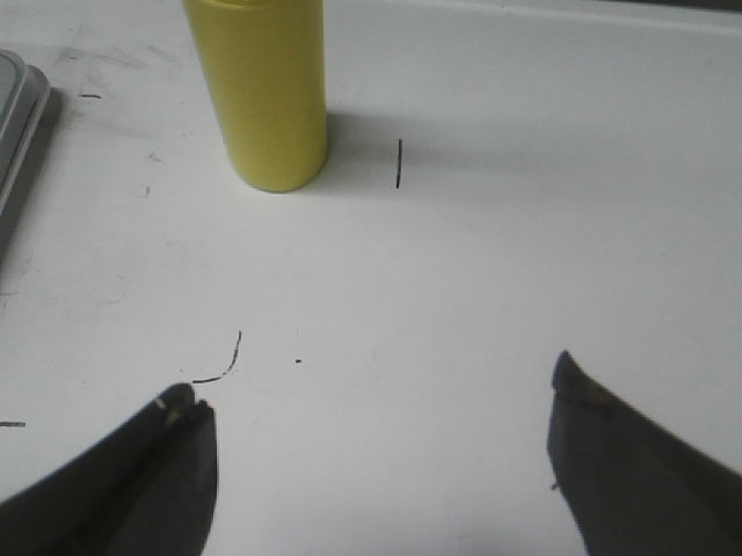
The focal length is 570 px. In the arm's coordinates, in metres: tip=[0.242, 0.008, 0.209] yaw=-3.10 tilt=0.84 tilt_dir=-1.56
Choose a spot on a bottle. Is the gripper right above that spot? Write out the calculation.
Bottle: at (261, 49)
Where the gripper would land: (370, 507)
Offset right in the image ~ -0.045 m
Offset up in the image ~ 0.172 m
Image right, in the arm's axes = (cos(yaw), sin(yaw)) = (cos(-3.10), sin(-3.10)) = (-0.999, -0.042)
Image up, in the arm's axes = (-sin(yaw), cos(yaw)) = (0.042, -0.999)
Move = offset right * image right + offset up * image up = -0.045 * (-0.999, -0.042) + 0.172 * (0.042, -0.999) = (0.052, -0.170) m
New position = tip + move = (0.242, 0.008) + (0.052, -0.170) = (0.294, -0.162) m
Length of the move = sqrt(0.052**2 + (-0.170)**2) = 0.178 m
Lined up (within 0.02 m)? 0.178 >= 0.02, so no
